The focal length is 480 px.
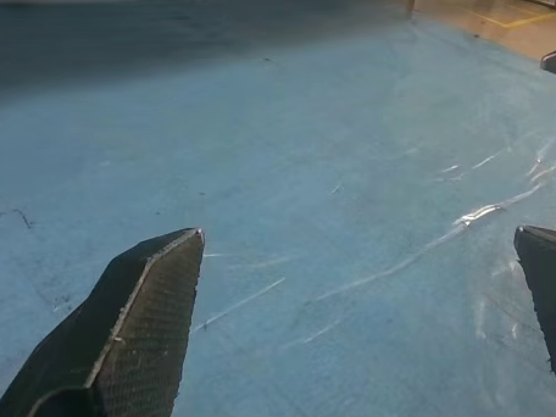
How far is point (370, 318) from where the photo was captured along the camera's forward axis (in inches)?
8.14

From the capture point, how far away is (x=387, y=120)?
0.373 meters

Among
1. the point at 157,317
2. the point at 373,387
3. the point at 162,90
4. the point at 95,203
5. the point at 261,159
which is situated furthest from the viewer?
the point at 162,90

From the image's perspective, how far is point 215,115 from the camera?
1.136ft

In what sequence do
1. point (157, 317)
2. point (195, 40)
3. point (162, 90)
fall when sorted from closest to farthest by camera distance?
point (157, 317)
point (162, 90)
point (195, 40)

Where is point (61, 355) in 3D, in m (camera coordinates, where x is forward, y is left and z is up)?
(0.064, 0.028, -0.019)

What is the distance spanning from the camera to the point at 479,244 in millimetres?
258

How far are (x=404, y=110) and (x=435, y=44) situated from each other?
220 mm

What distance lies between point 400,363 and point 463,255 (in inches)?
3.36

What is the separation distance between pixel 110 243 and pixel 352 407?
0.429 feet

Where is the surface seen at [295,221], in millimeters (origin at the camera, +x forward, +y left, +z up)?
(257, -10, -7)

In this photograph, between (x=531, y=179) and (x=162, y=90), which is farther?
(x=162, y=90)

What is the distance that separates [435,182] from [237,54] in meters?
0.239

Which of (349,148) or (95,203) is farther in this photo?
(349,148)

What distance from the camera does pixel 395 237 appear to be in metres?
0.255

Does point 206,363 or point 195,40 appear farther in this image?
point 195,40

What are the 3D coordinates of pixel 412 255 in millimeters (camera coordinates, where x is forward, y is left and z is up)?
(244, -69, -24)

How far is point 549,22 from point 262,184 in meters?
0.722

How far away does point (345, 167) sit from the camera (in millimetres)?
307

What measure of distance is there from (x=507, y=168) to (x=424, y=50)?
0.837 feet

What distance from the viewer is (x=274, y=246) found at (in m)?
0.239

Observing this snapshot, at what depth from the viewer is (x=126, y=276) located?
78mm

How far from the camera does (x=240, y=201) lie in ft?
0.870
